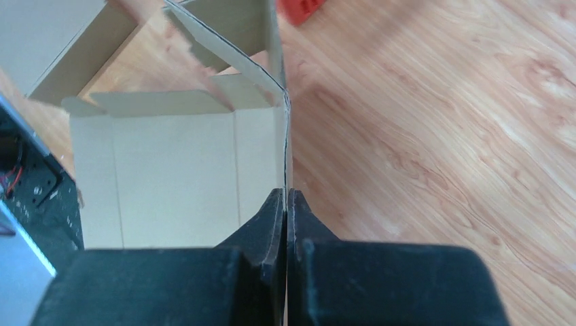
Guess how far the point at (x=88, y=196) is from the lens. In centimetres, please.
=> Looks like 40.4 cm.
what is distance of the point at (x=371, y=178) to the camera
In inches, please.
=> The depth is 14.7 in.
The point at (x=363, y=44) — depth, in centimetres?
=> About 38.2 cm from the camera.
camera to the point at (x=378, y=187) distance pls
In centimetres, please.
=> Depth: 37.1 cm.
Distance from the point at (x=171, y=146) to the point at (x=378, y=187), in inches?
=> It's about 10.7 in.
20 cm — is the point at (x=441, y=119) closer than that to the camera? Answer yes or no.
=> no
